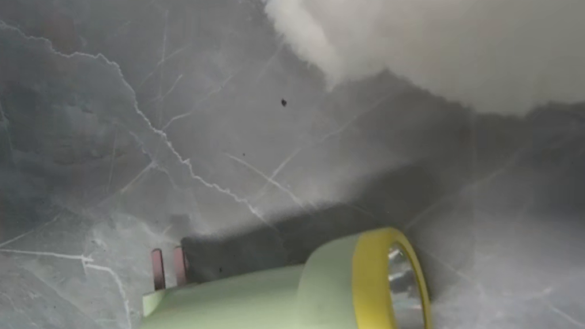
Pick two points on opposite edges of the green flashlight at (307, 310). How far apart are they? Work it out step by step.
Physical size ≈ 11.9 cm
Opposite edges: (140, 322), (428, 303)
Size in pixels = sqrt((428 - 140)^2 + (322 - 303)^2) = 289 px
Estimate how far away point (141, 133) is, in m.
0.20
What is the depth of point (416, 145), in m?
0.14
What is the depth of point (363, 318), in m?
0.11
